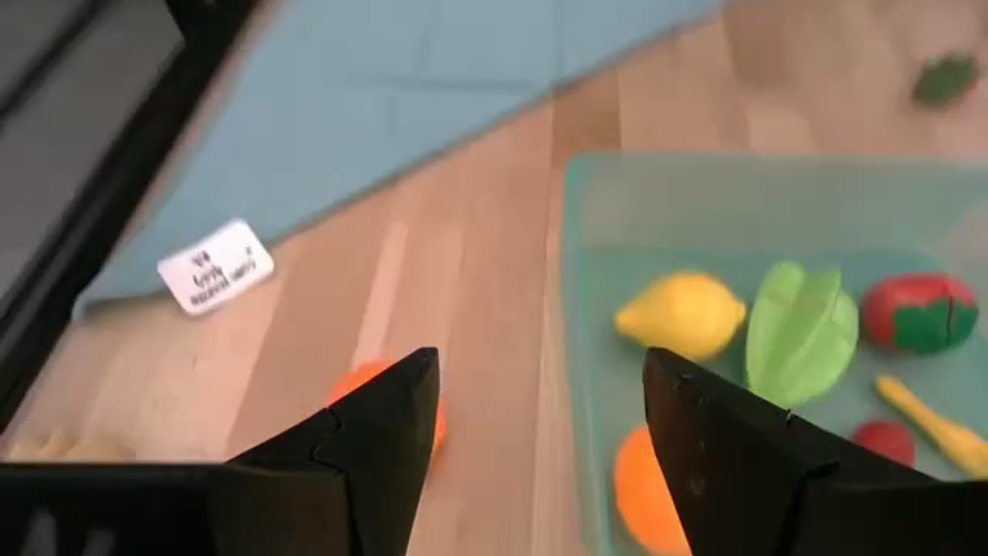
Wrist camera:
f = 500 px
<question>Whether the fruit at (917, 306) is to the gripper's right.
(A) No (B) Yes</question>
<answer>B</answer>
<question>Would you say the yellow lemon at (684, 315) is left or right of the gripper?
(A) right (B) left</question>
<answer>A</answer>
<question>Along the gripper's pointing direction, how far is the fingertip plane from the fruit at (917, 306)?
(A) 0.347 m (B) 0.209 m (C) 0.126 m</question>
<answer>C</answer>
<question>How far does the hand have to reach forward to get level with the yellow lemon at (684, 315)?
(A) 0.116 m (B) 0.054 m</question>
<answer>A</answer>
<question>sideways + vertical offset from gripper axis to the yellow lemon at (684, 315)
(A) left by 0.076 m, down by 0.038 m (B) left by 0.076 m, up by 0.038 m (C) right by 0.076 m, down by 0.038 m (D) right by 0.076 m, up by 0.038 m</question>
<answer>C</answer>
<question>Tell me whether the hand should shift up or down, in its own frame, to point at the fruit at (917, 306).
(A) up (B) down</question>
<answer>B</answer>
